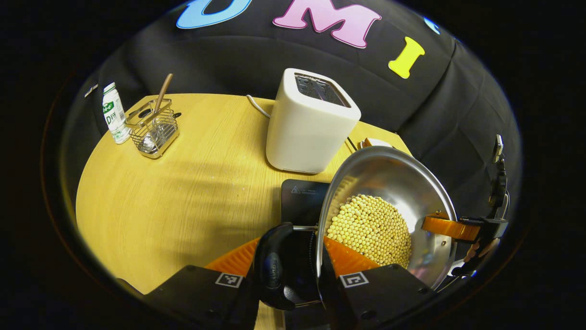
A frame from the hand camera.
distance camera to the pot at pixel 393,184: 21.1 cm.
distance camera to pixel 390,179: 20.9 cm.
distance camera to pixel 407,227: 18.9 cm.
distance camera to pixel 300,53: 42.3 cm.
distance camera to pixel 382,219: 18.7 cm.
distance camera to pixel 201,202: 21.7 cm.
